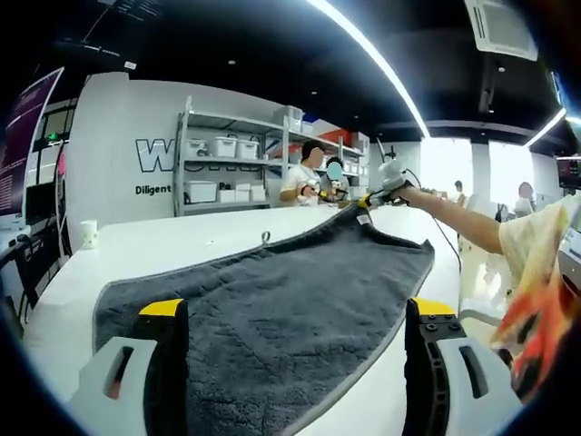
1. Could you tell me how far apart the point at (323, 326) and the white table at (172, 245) really are? Answer in a sentence.
As the crow flies, the point at (323, 326) to the white table at (172, 245) is 46.4 cm.
2. between the point at (300, 349) and the white table at (172, 245) which is further from camera
Answer in a sentence.
For the point at (300, 349) versus the white table at (172, 245), the deeper object is the white table at (172, 245).
3. If I drew a straight line from the point at (157, 314) to the point at (221, 341), how long would it be? Answer in a sentence.
Going straight from the point at (157, 314) to the point at (221, 341) covers 11.2 cm.
4. 10 cm — is the point at (323, 326) closer than that to the camera?
no
5. What is the depth value of the point at (447, 269)? Answer in a sentence.
The distance between the lens and the point at (447, 269) is 31.6 cm.
